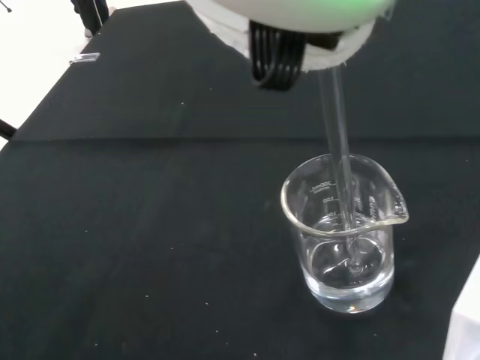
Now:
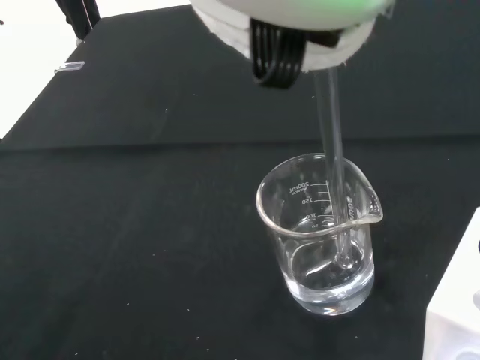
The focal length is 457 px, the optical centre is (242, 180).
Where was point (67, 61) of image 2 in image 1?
[82, 53]
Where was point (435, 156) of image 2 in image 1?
[454, 156]
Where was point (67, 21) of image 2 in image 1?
[75, 10]
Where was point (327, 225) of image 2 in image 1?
[346, 224]
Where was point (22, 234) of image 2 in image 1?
[39, 226]
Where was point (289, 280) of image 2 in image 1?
[308, 277]
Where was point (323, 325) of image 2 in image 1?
[342, 323]
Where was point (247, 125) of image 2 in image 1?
[264, 121]
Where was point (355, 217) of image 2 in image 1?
[377, 217]
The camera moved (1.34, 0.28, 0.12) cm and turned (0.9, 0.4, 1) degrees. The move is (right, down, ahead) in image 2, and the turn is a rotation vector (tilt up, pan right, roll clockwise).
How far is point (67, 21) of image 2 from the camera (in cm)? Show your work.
Match in image 1: (75, 10)
Lens distortion: small
With the camera's turn undone = (75, 10) rotated by (-0.9, -0.4, -1) degrees = (69, 21)
Parallax in x = 69 − 67 = 2 px, too small to triangulate
Depth by eye ≈ 217.9 cm
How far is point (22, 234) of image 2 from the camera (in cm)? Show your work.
Match in image 1: (39, 226)
Lens distortion: small
With the camera's turn undone = (39, 226) rotated by (-0.9, -0.4, -1) degrees = (36, 237)
Parallax in x = 36 − 22 = 14 px
Pixels from centre = 36 − 242 = -206 px
Depth = (focal length × move right − pixels from centre × move ahead) ÷ parallax = (457 × 1.34 − (-206) × 0.12) ÷ 14 = (612.38 − (-24.72)) ÷ 14 = 637.1 ÷ 14 = 45.5 cm
